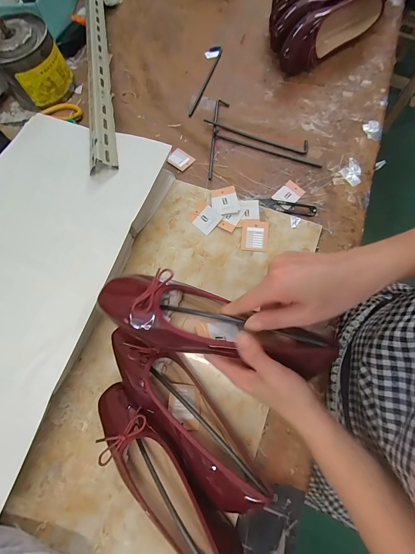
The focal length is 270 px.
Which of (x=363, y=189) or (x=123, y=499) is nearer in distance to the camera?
(x=123, y=499)

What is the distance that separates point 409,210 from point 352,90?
1143mm

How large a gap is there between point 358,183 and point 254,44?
0.434 m

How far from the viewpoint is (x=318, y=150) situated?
500 millimetres

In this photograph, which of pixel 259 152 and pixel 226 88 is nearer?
pixel 259 152

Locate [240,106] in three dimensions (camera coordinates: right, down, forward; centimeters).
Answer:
(7.1, -36.2, 55.4)

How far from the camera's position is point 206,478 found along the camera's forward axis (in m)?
0.335

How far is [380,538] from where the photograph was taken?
9.83 inches

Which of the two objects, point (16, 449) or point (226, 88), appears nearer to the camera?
point (16, 449)

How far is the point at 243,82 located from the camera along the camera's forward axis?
57.8 centimetres

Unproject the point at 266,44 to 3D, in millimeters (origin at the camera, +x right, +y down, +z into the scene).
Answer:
(136, -534, 592)

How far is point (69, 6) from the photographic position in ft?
2.118

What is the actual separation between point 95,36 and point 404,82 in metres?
1.257

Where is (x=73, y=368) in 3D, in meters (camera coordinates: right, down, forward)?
(-0.196, 0.133, 0.413)

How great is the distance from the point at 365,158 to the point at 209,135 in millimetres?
303

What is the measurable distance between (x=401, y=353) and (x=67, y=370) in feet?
1.383

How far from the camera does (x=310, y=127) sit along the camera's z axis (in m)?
0.535

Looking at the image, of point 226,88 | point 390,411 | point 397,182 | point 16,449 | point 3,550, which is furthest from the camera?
point 397,182

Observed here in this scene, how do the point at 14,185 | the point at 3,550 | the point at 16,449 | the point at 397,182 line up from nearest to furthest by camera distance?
the point at 3,550, the point at 16,449, the point at 14,185, the point at 397,182

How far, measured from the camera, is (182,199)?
0.483 meters

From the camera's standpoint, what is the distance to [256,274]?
437 millimetres

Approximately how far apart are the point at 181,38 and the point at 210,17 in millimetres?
90

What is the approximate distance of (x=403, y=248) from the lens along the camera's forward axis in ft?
0.857
